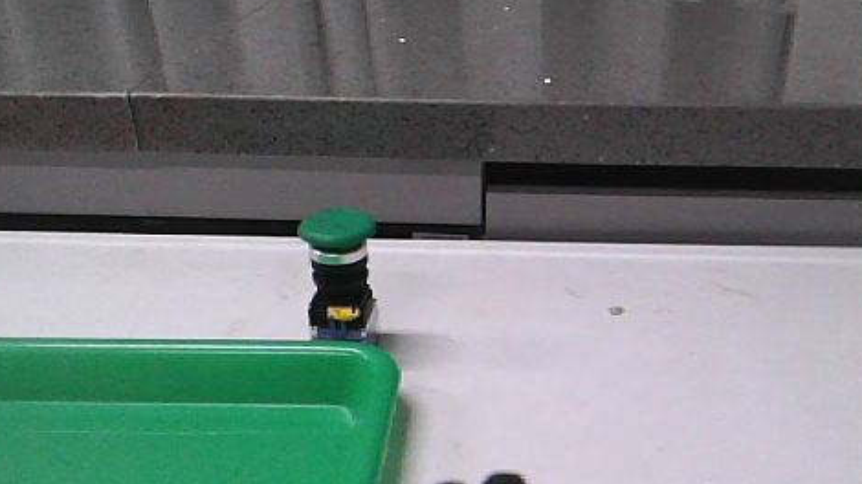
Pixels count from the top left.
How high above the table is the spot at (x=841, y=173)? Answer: approx. 4.4cm
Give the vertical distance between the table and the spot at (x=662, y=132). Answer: approx. 7.7cm
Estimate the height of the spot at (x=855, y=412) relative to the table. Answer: approx. 0.0cm
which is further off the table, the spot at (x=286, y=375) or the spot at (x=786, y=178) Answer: the spot at (x=786, y=178)
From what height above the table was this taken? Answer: approx. 26.2cm
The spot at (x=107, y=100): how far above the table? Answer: approx. 9.1cm
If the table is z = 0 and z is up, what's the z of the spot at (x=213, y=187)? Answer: approx. 3.1cm
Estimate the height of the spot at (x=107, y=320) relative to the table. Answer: approx. 0.0cm
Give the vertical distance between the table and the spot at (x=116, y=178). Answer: approx. 3.4cm
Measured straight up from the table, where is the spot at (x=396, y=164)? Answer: approx. 5.1cm
